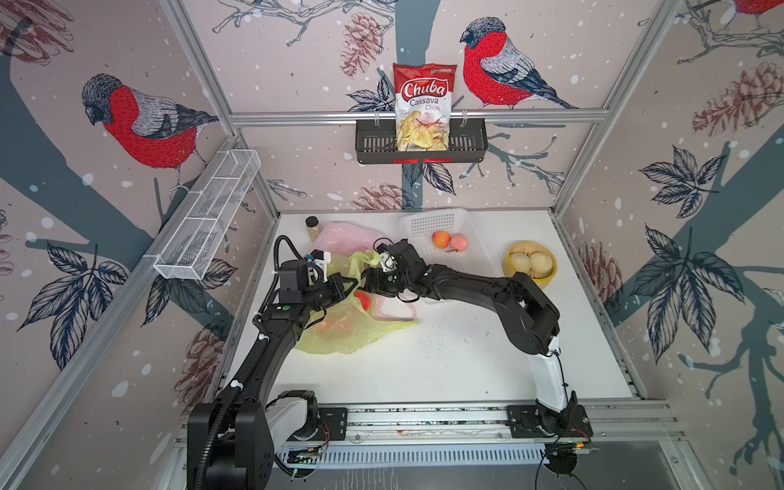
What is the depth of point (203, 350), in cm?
83.7
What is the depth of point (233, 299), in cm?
99.8
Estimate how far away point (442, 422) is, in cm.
75.9
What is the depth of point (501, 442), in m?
0.72
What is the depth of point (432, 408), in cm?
77.9
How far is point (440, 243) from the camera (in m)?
1.06
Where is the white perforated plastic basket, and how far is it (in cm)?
(418, 226), 110.3 cm
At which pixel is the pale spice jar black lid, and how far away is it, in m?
(312, 222), 1.068 m
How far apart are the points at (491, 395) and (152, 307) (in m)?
0.86
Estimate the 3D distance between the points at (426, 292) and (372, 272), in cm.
18.1
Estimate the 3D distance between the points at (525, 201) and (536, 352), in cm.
85.3
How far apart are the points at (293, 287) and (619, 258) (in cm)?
98.6
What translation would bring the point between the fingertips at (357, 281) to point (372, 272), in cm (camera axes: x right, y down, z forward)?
4.2, -2.8, -0.8
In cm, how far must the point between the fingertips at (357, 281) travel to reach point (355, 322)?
10.8
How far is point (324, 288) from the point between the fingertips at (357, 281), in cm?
12.2
